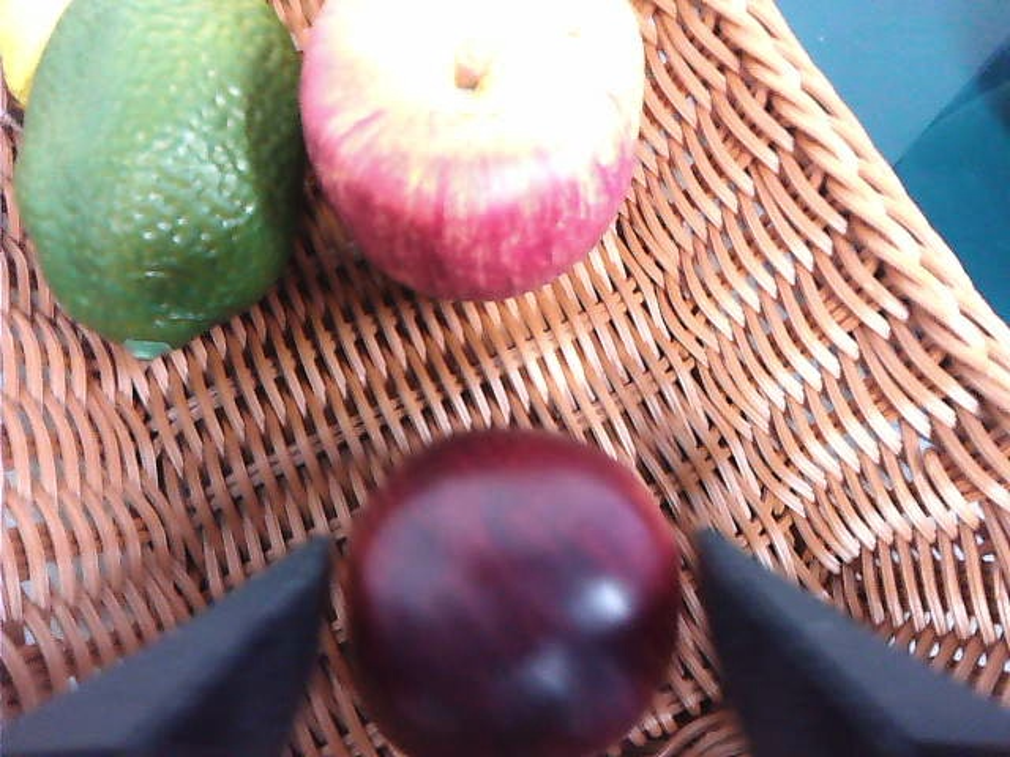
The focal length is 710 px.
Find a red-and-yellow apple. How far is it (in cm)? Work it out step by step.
Location: (475, 142)
Opposite edges: (308, 149), (635, 149)
Size in the image = 635 - 308 = 327 px
Real size ~ 6.1 cm
Distance = focal length * real size / size in the image = 710 * 6.1 / 327 = 13.2 cm
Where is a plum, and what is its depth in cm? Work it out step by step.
Location: (513, 606)
Opposite edges: (344, 592), (679, 592)
Size in the image = 679 - 344 = 335 px
Real size ~ 5.5 cm
Distance = focal length * real size / size in the image = 710 * 5.5 / 335 = 11.7 cm
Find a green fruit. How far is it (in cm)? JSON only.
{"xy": [160, 166], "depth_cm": 13.7}
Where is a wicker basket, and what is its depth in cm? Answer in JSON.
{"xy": [789, 396], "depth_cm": 16.3}
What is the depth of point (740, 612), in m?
0.10
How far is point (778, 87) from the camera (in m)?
0.15
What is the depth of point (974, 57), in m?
0.22
